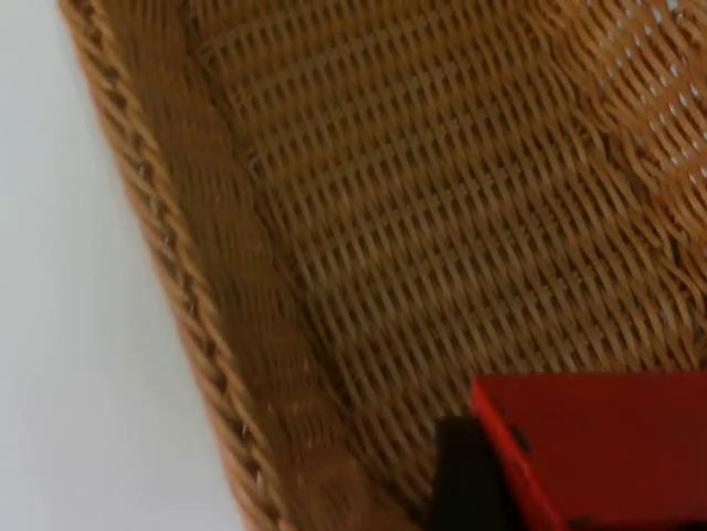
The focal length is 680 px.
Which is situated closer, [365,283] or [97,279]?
[365,283]

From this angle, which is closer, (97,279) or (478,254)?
(478,254)

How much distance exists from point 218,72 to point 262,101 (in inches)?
0.91

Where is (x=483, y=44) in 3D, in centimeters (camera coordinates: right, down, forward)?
(5.0, -9.4, 27.5)

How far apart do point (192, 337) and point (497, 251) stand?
0.388 ft

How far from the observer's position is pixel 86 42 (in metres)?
0.225

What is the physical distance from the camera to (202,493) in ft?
0.819

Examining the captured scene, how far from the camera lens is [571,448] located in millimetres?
94

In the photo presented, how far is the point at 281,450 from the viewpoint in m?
0.196

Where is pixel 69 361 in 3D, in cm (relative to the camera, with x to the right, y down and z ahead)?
(-11.2, 3.3, 26.5)

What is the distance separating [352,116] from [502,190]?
0.217ft

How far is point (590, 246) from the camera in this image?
0.251 m

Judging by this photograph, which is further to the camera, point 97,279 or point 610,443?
point 97,279

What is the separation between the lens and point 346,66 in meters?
0.276

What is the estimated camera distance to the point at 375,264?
0.254 meters

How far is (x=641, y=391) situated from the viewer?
0.366 ft

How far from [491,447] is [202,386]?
4.40 inches

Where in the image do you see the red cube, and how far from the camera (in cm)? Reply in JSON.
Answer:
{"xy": [602, 448], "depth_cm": 9.4}
